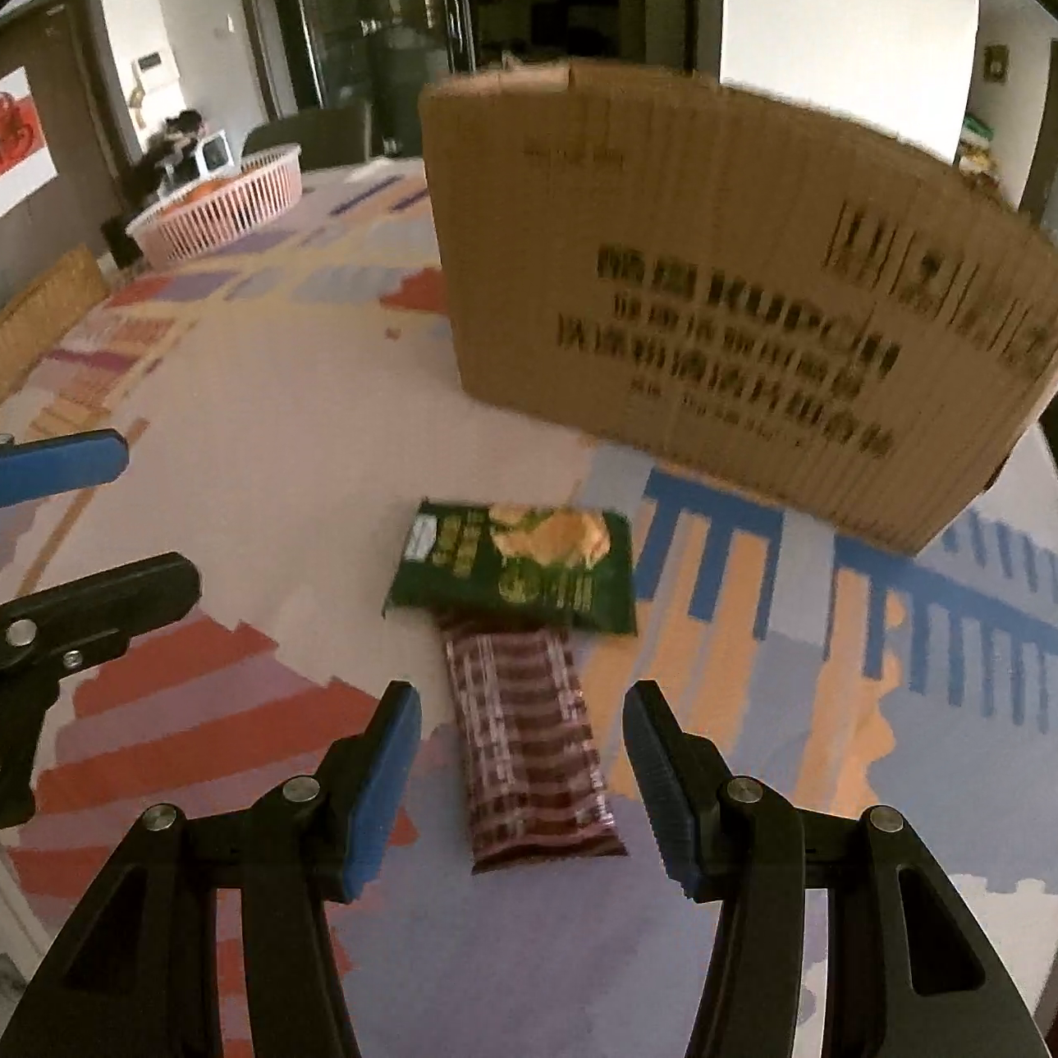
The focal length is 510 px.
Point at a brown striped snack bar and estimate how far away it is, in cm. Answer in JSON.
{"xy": [539, 803], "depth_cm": 14.0}
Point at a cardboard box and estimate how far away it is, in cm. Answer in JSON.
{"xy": [749, 289], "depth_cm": 13.0}
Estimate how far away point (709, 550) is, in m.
0.192
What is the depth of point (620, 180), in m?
0.118
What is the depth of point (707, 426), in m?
0.187
